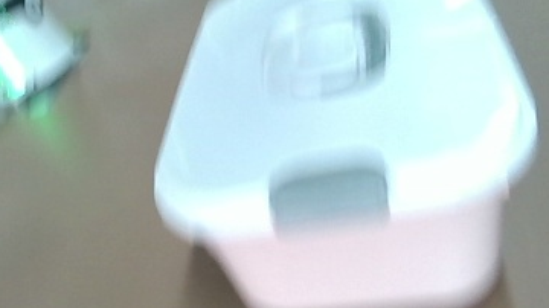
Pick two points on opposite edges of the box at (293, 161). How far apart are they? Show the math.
Real size ≈ 23.8 cm
Edges: (156, 204), (529, 90)
Size in the image = sqrt((529 - 156)^2 + (204 - 90)^2) = 390 px
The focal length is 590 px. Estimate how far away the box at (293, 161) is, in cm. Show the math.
Distance from the camera = focal length * real size / size in the image = 590 * 23.8 / 390 = 36.0 cm
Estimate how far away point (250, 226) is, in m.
0.357
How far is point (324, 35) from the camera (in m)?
0.479
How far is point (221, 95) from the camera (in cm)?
45.2
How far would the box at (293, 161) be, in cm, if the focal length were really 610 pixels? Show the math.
Distance from the camera = focal length * real size / size in the image = 610 * 23.8 / 390 = 37.2 cm
